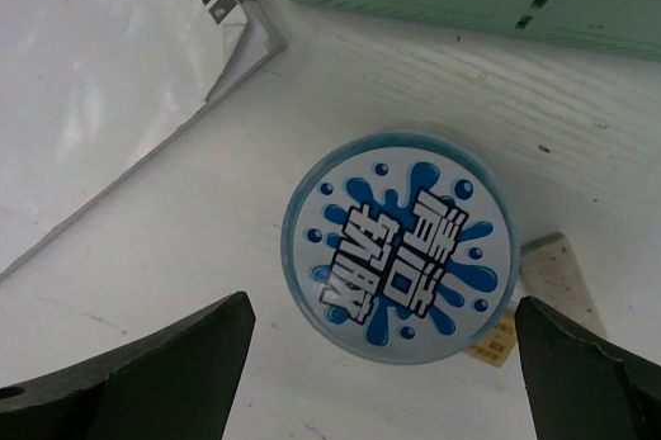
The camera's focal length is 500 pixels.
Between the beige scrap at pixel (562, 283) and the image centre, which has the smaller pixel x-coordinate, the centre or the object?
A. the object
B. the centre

B

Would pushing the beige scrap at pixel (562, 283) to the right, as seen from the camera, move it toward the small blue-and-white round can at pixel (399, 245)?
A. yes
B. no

B

